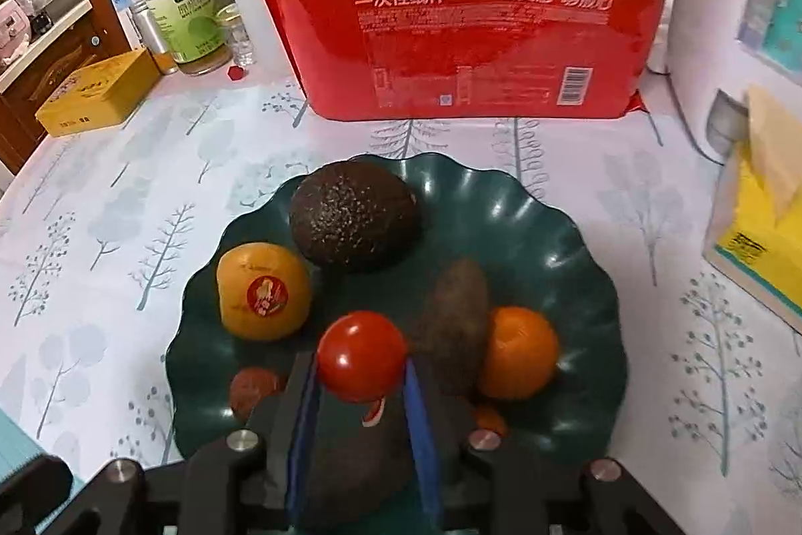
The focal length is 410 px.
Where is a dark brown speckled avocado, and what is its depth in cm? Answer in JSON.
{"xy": [353, 218], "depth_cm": 20.2}
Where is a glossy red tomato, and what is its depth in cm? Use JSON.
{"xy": [363, 355], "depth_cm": 11.0}
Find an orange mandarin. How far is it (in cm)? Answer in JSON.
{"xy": [519, 351], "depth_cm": 16.4}
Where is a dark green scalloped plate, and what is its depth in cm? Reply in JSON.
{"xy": [579, 265], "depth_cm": 19.9}
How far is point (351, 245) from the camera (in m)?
0.20
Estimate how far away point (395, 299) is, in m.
0.23
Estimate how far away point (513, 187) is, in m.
0.23
